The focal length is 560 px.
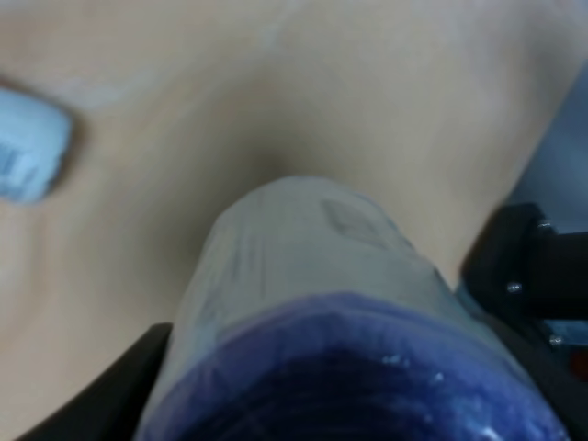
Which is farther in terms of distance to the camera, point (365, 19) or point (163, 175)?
point (365, 19)

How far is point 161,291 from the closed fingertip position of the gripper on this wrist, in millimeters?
178

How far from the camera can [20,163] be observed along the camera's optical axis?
0.238 meters

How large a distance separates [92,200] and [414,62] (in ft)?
0.719

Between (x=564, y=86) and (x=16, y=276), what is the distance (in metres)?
0.405

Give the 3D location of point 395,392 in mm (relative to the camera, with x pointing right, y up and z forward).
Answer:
(13, -23, 77)

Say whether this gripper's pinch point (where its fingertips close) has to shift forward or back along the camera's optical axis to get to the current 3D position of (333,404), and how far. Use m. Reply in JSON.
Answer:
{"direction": "back", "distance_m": 0.044}

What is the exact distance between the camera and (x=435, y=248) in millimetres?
371

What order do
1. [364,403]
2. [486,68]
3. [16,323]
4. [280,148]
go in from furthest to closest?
1. [486,68]
2. [280,148]
3. [16,323]
4. [364,403]

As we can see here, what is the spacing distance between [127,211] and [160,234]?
20mm

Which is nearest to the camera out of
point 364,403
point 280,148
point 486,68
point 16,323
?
point 364,403

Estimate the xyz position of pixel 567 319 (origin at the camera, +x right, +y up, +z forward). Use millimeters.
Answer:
(171, -61, 359)

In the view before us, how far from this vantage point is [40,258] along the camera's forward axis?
0.831 ft

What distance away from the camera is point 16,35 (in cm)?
24.6

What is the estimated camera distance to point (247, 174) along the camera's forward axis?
0.306 meters

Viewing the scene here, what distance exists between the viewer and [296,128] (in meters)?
0.320

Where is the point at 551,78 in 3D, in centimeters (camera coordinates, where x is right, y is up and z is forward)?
(19.4, 11.1, 43.2)

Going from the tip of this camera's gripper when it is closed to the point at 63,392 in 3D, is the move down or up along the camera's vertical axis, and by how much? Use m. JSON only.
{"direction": "down", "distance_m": 0.048}

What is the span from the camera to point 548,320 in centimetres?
37.4

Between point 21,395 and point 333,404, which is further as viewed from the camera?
point 21,395

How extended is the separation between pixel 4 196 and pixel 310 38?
18.3cm

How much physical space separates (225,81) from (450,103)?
0.163 m

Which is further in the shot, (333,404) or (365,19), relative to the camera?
(365,19)

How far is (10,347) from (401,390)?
22.3 centimetres

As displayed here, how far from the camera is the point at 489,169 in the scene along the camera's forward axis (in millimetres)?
399

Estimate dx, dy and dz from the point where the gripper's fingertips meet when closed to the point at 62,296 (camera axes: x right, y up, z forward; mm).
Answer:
(-112, -3, 135)

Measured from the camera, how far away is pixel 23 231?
0.818 ft
